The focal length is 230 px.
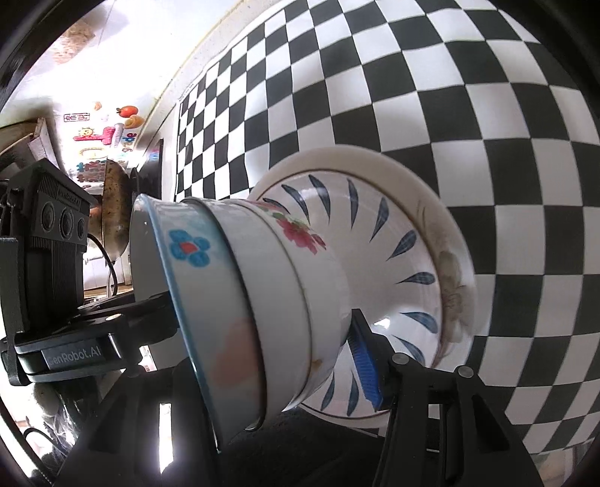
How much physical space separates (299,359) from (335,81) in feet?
0.69

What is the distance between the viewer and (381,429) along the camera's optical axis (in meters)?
0.18

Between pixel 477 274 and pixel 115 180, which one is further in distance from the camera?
pixel 115 180

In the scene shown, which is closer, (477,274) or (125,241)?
(477,274)

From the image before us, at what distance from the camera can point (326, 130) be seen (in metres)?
0.18

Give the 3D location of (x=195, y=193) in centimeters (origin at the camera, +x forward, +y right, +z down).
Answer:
(34.0, -17.2, -9.9)

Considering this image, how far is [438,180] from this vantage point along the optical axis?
0.13 meters

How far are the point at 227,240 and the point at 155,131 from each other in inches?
26.70

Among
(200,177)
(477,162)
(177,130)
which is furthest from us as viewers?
(177,130)

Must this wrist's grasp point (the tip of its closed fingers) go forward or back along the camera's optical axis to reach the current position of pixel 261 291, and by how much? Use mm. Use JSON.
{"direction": "back", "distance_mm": 53}

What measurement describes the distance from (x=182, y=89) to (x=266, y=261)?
1.683 ft

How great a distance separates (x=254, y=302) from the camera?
7.3 centimetres

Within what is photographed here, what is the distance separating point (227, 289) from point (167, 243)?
24 millimetres

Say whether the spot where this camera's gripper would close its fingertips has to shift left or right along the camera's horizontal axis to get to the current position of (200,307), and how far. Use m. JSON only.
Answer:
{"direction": "left", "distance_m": 0.030}

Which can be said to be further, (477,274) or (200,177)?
(200,177)

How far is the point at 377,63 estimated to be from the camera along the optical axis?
13.4 cm

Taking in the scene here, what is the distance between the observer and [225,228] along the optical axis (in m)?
0.08

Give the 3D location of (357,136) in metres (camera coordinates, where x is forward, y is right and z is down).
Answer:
(0.162, 0.044, -0.093)

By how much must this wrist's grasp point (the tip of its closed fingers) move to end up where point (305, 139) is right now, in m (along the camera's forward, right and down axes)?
(0.065, 0.002, -0.142)

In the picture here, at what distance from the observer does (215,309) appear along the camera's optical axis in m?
0.06

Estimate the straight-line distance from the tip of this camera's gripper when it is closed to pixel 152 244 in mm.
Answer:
111

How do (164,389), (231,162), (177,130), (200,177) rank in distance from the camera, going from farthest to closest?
(177,130)
(200,177)
(231,162)
(164,389)

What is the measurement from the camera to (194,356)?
0.187 feet

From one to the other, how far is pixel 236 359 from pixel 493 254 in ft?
0.52

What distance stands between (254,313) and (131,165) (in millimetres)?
1007

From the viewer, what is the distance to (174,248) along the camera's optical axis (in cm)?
6.5

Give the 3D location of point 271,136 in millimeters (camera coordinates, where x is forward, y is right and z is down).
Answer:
(220, -31, -124)
